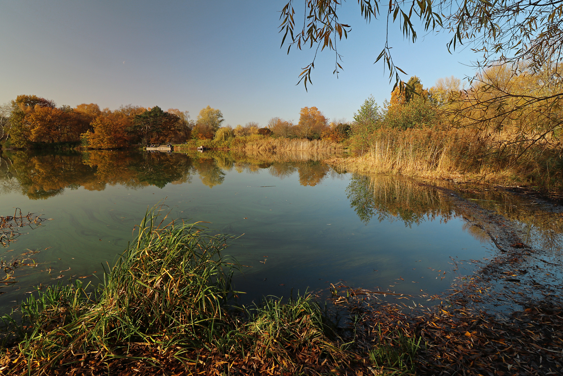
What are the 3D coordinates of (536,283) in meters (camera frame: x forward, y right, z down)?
(2.54, 2.61, 0.97)

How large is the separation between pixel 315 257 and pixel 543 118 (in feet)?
13.1

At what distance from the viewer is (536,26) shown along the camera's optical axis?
135 inches

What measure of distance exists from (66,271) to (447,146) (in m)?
11.2

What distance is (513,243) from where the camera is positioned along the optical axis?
141 inches

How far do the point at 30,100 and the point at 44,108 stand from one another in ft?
20.2

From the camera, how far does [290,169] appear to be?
13656mm

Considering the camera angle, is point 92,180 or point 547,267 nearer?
point 547,267

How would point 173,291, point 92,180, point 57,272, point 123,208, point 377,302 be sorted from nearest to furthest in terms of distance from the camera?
point 173,291, point 377,302, point 57,272, point 123,208, point 92,180

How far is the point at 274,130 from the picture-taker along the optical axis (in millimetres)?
37281

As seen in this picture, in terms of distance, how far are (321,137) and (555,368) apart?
33.9m

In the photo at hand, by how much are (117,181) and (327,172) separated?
8834 mm

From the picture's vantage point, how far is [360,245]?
12.3 ft

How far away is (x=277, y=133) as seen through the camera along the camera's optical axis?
36.1m

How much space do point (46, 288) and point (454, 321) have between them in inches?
149

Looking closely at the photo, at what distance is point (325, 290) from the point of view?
2.55 metres

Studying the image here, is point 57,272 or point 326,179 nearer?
point 57,272

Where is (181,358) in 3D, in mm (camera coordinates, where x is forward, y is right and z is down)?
(1517, -610, 1035)

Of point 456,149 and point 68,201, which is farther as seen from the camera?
point 456,149

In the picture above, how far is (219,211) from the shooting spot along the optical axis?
5434 mm

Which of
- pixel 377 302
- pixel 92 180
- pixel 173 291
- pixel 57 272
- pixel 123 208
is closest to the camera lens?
pixel 173 291

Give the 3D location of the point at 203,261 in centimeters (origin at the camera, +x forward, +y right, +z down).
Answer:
(222, -69, 66)

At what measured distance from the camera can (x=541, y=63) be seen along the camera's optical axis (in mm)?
3486
